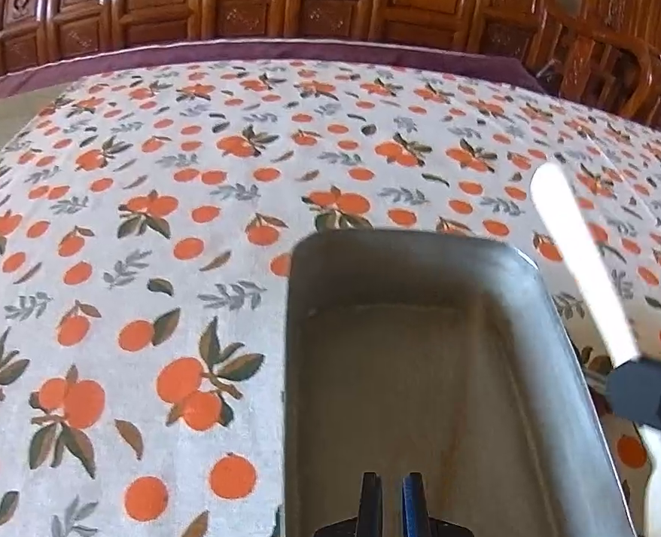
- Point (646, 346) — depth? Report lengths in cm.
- 26 cm
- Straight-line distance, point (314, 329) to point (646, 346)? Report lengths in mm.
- 220 mm
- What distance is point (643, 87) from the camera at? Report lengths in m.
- 0.67 m
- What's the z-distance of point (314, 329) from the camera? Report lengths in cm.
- 24 cm
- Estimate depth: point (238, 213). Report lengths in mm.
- 323 mm
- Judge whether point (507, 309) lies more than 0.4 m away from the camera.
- No
